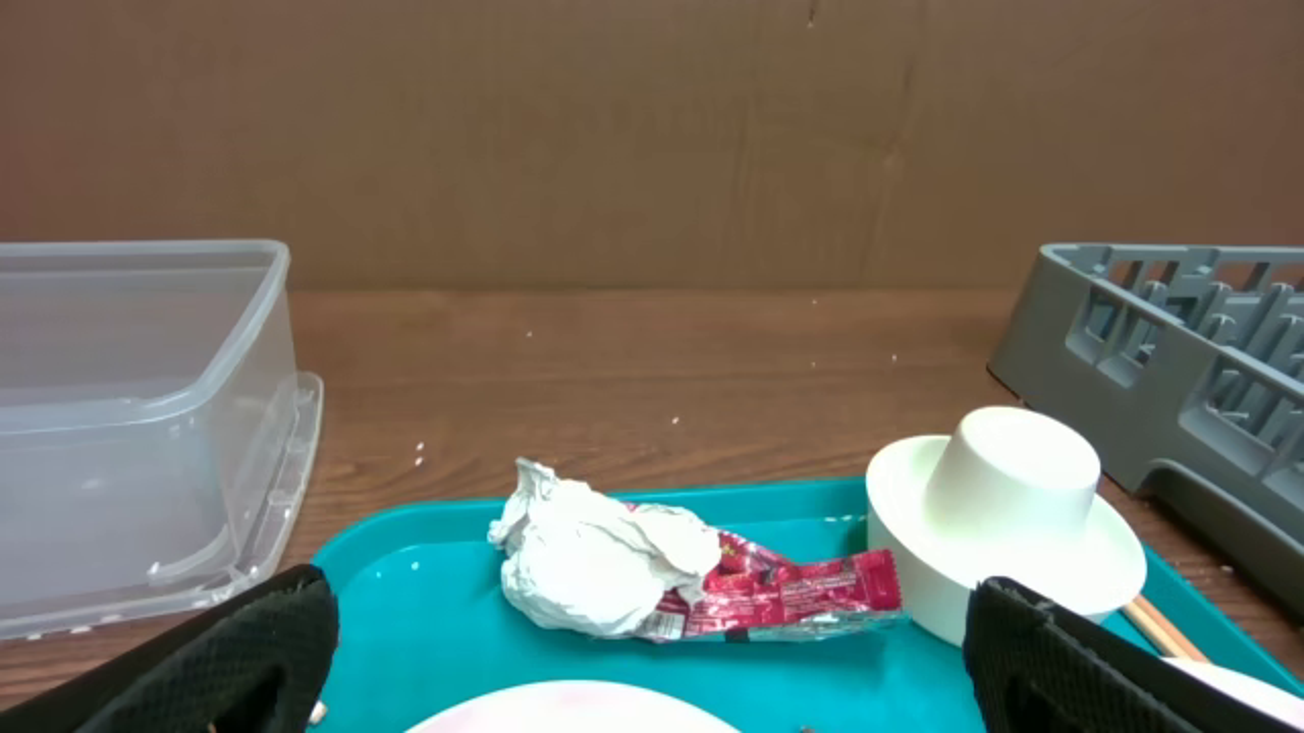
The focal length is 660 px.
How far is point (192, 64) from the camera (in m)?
0.48
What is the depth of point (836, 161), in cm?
59.7
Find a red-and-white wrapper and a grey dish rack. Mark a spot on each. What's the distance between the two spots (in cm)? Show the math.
Red-and-white wrapper: at (777, 599), depth ~ 28.1 cm
Grey dish rack: at (1152, 345), depth ~ 40.5 cm
Offset in the image plane ~ 27.9 cm
Depth offset = 40.5 - 28.1 = 12.4 cm
Total distance = sqrt(offset in the image plane**2 + depth offset**2) = sqrt(27.9**2 + 12.4**2) = 30.5 cm
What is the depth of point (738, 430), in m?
0.44
